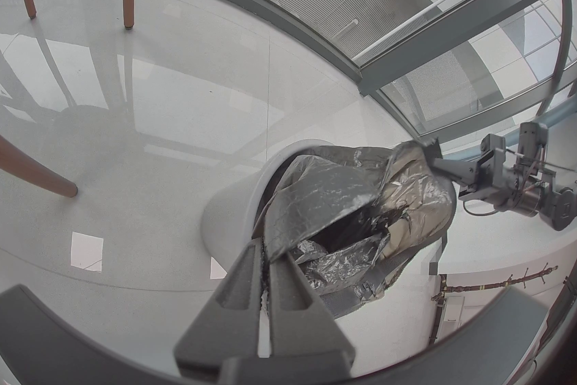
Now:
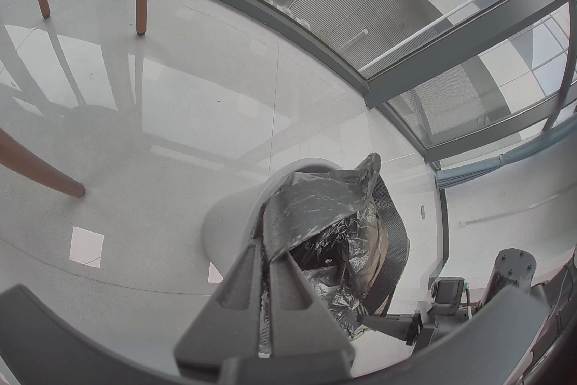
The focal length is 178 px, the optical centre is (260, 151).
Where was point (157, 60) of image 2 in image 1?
[146, 59]
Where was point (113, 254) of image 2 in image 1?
[113, 255]
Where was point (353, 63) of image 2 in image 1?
[345, 52]
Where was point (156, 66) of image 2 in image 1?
[146, 66]
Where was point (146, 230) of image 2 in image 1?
[144, 229]
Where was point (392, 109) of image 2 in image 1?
[385, 97]
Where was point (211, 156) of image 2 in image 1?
[206, 150]
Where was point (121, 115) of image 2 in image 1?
[112, 113]
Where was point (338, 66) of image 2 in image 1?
[330, 56]
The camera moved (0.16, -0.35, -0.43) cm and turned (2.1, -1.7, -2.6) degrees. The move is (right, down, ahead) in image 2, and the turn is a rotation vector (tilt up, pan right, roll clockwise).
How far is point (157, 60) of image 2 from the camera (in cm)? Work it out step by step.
Same point in image 1: (146, 59)
Lens distortion: too large to triangulate
Depth by eye ~ 34.8 cm
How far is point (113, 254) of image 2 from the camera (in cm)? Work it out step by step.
Same point in image 1: (113, 255)
Lens distortion: too large to triangulate
Depth by eye ~ 22.8 cm
